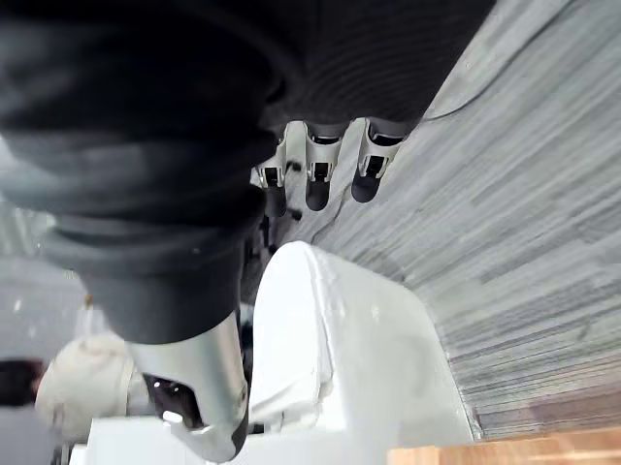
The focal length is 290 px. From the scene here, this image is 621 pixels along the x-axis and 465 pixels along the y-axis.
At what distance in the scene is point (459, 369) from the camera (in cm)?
70.0

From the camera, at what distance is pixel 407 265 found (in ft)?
2.954

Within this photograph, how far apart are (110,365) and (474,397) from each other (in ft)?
3.531

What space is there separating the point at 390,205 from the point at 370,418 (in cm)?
67.5

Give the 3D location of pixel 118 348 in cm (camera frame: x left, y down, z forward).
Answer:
(64.7, 36.7, 102.0)

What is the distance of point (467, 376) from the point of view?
68.1cm

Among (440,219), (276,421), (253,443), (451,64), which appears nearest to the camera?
(451,64)

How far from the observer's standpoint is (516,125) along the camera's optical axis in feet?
2.254

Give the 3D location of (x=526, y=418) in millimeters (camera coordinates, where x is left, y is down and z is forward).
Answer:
(-439, 345, 570)

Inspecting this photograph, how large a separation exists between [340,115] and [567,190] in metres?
0.717

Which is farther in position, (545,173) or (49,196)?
(545,173)

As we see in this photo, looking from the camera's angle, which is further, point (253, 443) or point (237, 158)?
point (253, 443)

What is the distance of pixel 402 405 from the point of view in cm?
60.2

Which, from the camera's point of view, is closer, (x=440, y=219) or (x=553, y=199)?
(x=553, y=199)

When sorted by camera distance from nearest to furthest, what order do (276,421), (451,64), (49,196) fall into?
(49,196)
(451,64)
(276,421)

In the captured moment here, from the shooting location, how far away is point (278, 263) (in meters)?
0.787

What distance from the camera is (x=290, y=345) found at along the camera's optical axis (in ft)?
1.969

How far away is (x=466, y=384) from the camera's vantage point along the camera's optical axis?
0.681 m

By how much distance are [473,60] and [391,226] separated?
0.519m

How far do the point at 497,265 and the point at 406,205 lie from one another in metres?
0.346

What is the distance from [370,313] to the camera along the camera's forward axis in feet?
2.357

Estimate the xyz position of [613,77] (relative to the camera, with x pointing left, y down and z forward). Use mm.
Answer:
(-591, -317, 536)

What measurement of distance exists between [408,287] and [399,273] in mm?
57
